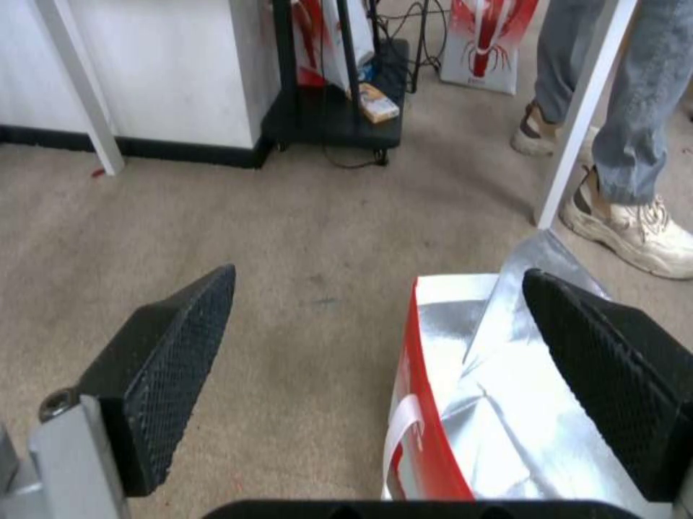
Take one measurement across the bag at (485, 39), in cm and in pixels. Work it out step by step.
True size ≈ 25.9 cm
Opposite edges: (448, 33), (518, 46)
Size in pixels = √((518 - 448)² + (46 - 33)²) = 71 px
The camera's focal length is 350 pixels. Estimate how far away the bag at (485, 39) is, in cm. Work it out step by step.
Depth = focal length · true size / size in pixels = 350 · 25.9 / 71 = 127.7 cm
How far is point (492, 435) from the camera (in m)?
0.57
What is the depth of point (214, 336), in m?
0.10
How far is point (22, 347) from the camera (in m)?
0.70
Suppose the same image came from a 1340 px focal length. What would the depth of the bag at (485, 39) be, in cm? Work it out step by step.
Depth = focal length · true size / size in pixels = 1340 · 25.9 / 71 = 488.8 cm
